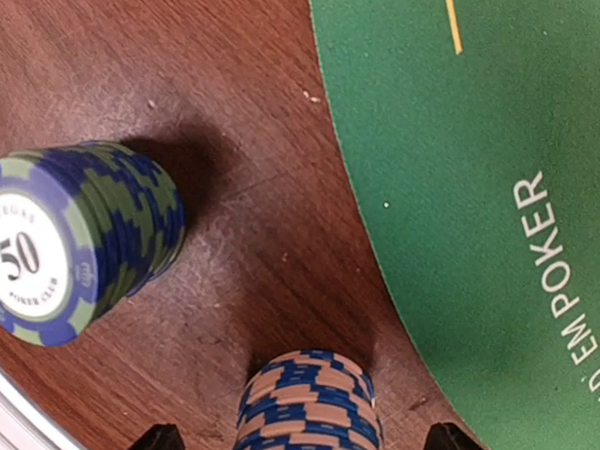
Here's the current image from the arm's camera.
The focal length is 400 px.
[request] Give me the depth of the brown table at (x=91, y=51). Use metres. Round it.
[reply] 0.10
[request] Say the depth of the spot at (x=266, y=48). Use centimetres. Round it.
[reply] 10
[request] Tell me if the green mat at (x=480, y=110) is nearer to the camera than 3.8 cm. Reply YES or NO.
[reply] NO.
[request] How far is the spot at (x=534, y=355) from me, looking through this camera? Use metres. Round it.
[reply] 0.11
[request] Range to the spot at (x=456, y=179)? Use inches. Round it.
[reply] 4
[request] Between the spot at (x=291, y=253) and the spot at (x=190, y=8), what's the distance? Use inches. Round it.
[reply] 3
